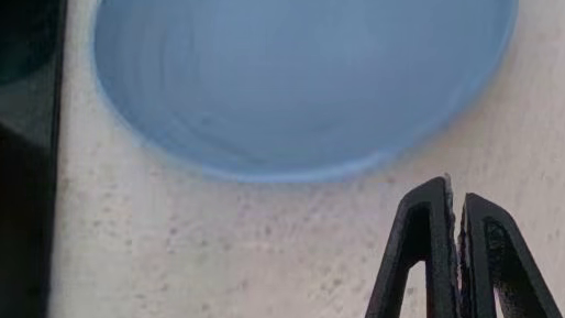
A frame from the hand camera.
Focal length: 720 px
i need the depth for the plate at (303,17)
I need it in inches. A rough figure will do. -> It's 15 in away.
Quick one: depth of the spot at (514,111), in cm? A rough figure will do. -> Roughly 32 cm.
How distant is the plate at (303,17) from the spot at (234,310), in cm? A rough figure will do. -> It's about 16 cm.
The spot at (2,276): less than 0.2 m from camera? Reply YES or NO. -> NO
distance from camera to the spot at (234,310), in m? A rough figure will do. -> 0.29 m or so.
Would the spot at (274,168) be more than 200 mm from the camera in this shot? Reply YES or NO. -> YES
